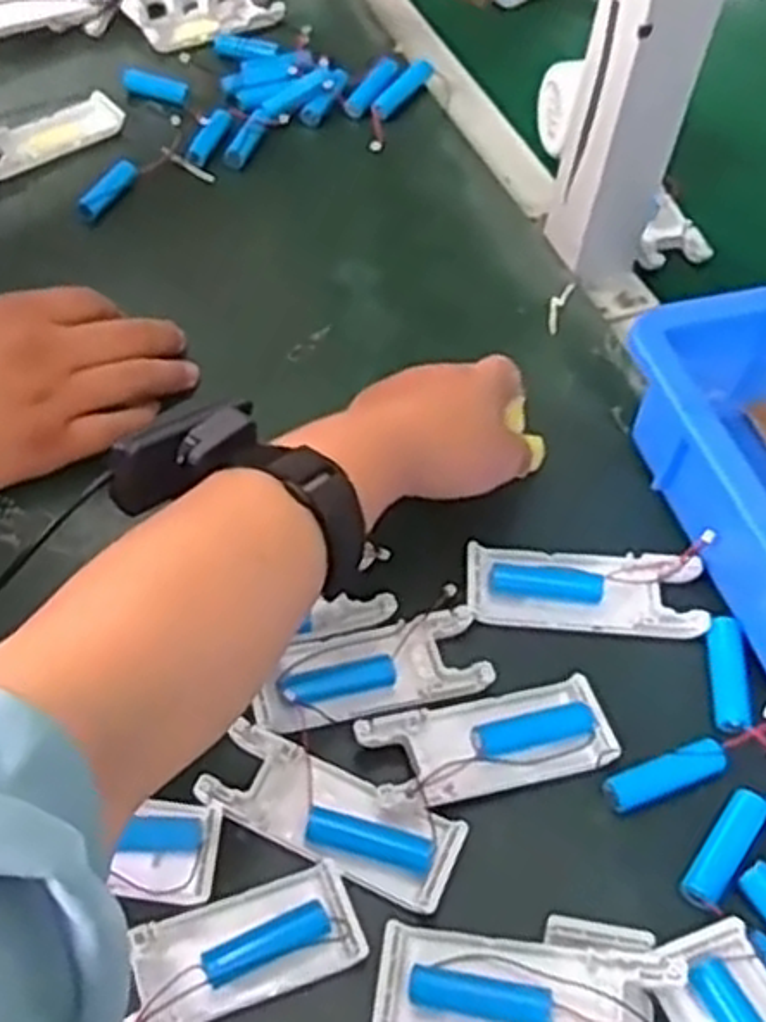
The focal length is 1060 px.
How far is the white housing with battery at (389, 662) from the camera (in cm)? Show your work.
Edge pixels: (255, 718), (491, 663)
Physical size ≈ 10.8 cm
Apparent size = √((491 − 255)² + (718 − 663)²) = 242 px
Distance from the camera = focal length × physical size / apparent size = 1060 × 10.8 / 242 = 47.3 cm
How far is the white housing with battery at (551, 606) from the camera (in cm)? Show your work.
Edge pixels: (468, 599), (710, 615)
Physical size ≈ 11.3 cm
Apparent size = √((710 − 468)² + (615 − 599)²) = 243 px
Distance from the camera = focal length × physical size / apparent size = 1060 × 11.3 / 243 = 49.3 cm
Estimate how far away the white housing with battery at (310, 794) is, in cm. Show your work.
Edge pixels: (200, 776), (445, 889)
Physical size ≈ 11.0 cm
Apparent size = √((445 − 200)² + (889 − 776)²) = 270 px
Distance from the camera = focal length × physical size / apparent size = 1060 × 11.0 / 270 = 43.2 cm
